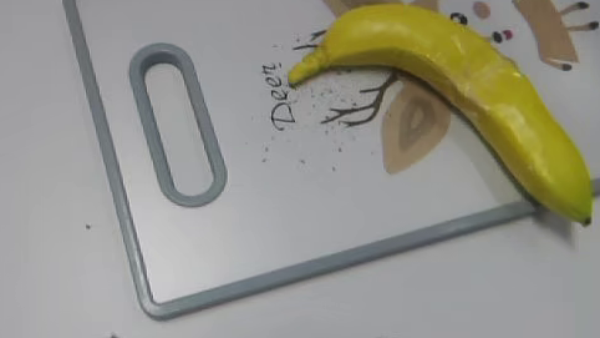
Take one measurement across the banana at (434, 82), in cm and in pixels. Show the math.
True size ≈ 15.5 cm
Edges: (327, 30), (580, 154)
Apparent size = √((580 − 327)² + (154 − 30)²) = 282 px
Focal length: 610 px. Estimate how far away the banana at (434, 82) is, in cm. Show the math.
Depth = focal length × true size ÷ apparent size = 610 × 15.5 ÷ 282 = 33.5 cm
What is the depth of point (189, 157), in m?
0.368
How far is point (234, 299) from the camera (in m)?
0.345
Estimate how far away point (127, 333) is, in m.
0.341
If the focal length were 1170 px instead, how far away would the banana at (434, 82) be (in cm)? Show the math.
Depth = focal length × true size ÷ apparent size = 1170 × 15.5 ÷ 282 = 64.3 cm
